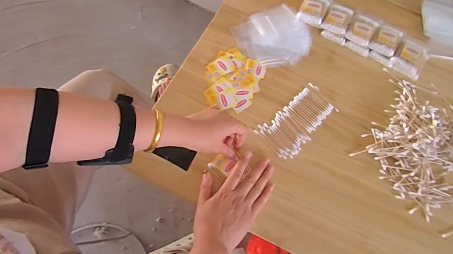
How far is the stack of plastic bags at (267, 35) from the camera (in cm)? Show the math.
Edges: (239, 50), (308, 27)
True size ≈ 16.3 cm
Size in pixels = √((308 − 239)² + (50 − 27)²) = 73 px
Focal length ≈ 280 px
Depth = focal length × true size ÷ size in pixels = 280 × 16.3 ÷ 73 = 62.5 cm
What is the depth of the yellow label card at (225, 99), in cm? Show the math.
Edges: (216, 101), (235, 101)
True size ≈ 3.9 cm
Size in pixels = 235 − 216 = 19 px
Depth = focal length × true size ÷ size in pixels = 280 × 3.9 ÷ 19 = 57.5 cm
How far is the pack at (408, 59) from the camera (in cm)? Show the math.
Edges: (418, 42), (401, 74)
True size ≈ 8.1 cm
Size in pixels = √((418 − 401)² + (74 − 42)²) = 36 px
Depth = focal length × true size ÷ size in pixels = 280 × 8.1 ÷ 36 = 63.0 cm
